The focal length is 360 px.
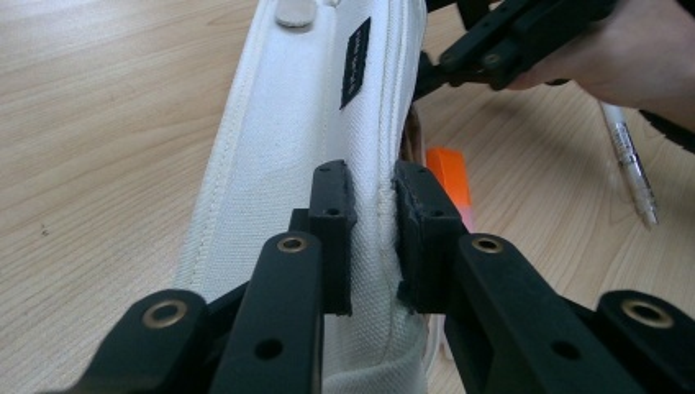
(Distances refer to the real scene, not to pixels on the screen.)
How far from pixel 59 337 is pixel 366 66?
157 millimetres

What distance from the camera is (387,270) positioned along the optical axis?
9.6 centimetres

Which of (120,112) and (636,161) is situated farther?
(636,161)

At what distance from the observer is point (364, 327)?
9.4 centimetres

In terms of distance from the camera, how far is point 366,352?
9.4 cm

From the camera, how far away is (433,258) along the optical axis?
8.4 centimetres

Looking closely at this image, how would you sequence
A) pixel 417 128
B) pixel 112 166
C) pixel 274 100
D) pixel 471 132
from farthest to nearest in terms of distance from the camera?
pixel 471 132 → pixel 417 128 → pixel 274 100 → pixel 112 166

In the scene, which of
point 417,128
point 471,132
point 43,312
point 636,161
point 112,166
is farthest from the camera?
point 636,161

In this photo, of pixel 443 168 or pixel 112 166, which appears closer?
pixel 112 166

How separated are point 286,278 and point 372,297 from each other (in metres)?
0.036

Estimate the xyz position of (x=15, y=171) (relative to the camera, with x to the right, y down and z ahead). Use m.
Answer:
(-0.151, -0.012, 0.160)

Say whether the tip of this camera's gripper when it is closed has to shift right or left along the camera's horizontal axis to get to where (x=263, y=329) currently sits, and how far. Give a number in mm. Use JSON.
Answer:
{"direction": "left", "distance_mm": 23}

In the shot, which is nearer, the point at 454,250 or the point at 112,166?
the point at 454,250

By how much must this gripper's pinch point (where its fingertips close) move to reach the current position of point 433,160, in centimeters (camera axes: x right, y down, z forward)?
(4.3, -3.0, 10.3)

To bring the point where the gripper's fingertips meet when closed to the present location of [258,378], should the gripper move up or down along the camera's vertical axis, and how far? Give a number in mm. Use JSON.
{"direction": "down", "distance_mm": 16}

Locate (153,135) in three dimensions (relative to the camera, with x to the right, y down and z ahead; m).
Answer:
(-0.103, -0.033, 0.187)

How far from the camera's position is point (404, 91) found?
5.37 inches

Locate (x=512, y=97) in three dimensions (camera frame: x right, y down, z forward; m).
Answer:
(0.134, -0.081, 0.289)

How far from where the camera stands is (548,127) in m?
0.282

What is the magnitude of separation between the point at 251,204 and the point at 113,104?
9.5 centimetres

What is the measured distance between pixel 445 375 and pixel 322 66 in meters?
0.184

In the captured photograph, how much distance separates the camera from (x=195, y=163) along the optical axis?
186mm

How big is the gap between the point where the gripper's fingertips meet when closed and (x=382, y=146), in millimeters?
25

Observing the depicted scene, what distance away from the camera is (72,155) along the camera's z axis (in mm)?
171

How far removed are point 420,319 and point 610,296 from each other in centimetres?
4.5

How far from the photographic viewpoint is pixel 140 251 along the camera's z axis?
15.8 centimetres

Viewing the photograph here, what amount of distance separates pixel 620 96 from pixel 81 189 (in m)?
0.289
